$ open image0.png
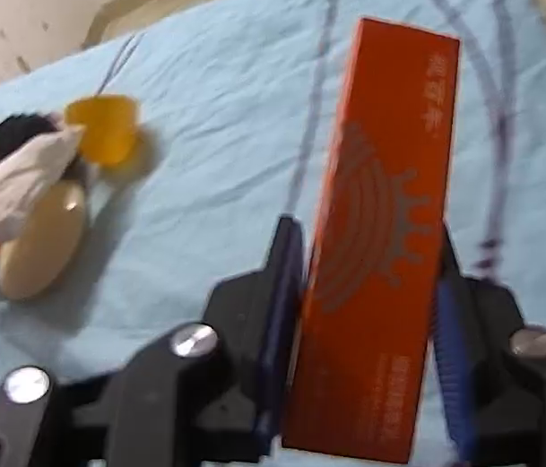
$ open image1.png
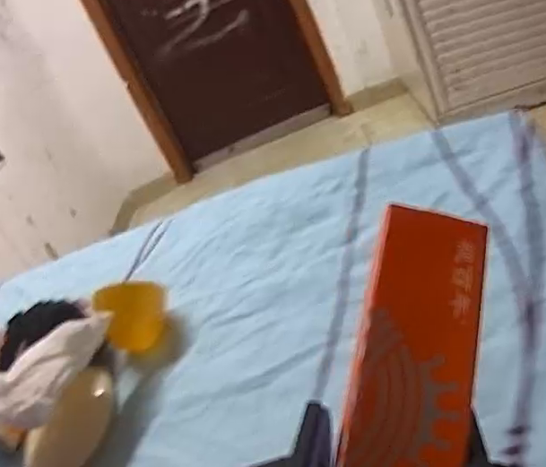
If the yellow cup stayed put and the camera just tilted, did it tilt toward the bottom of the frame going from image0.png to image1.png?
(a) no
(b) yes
(a) no
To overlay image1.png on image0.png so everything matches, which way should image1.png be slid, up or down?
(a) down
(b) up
(b) up
